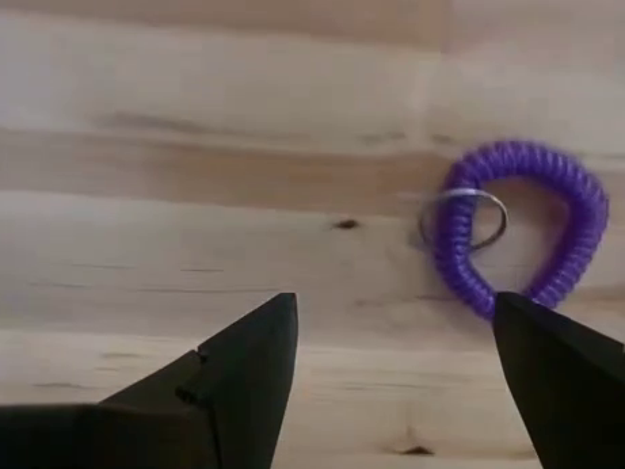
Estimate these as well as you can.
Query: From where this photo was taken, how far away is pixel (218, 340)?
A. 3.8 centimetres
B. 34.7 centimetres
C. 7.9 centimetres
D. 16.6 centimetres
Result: C. 7.9 centimetres
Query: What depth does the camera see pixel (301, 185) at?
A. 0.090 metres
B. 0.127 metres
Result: B. 0.127 metres
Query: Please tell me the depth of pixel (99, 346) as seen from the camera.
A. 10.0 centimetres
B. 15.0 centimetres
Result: B. 15.0 centimetres
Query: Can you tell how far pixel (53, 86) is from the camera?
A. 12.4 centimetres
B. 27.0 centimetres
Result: A. 12.4 centimetres
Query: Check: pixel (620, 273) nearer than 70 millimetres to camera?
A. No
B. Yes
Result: A. No
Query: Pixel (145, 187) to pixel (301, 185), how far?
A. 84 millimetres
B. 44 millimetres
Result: B. 44 millimetres
